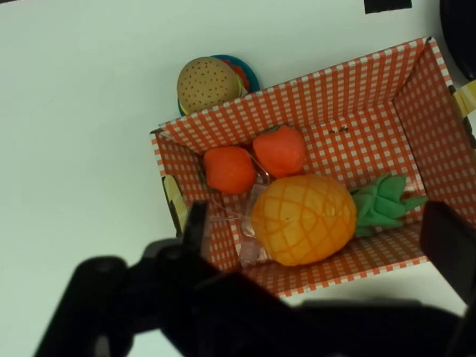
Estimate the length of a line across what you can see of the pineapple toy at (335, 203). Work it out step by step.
True size: about 15.7 cm
Opposite edges: (256, 238), (398, 176)
Size in pixels = sqrt((398 - 256)^2 + (238 - 176)^2) = 155 px
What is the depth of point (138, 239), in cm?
46.7
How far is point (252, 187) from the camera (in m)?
0.43
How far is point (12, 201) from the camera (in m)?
0.51
